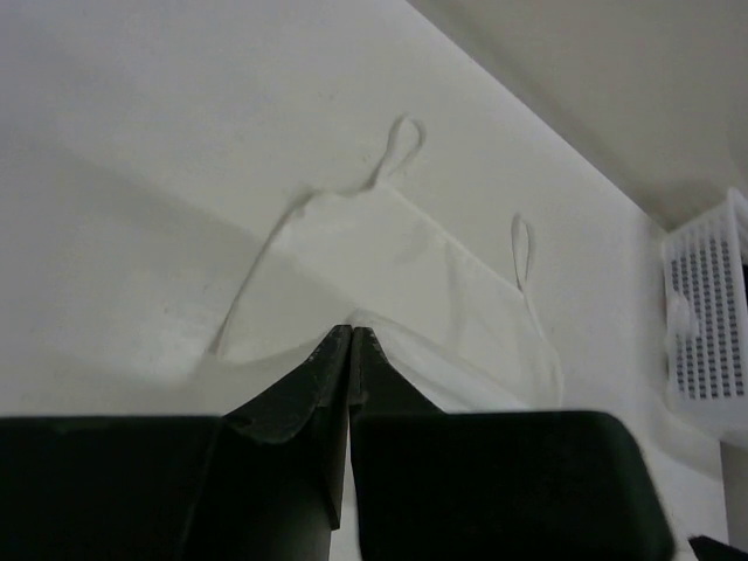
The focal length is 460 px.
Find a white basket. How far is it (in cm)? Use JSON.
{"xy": [705, 254], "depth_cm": 61.6}
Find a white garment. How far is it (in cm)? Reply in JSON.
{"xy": [362, 242], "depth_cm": 37.3}
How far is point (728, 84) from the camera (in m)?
0.501
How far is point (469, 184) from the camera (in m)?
0.465
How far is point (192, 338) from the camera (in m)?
0.283
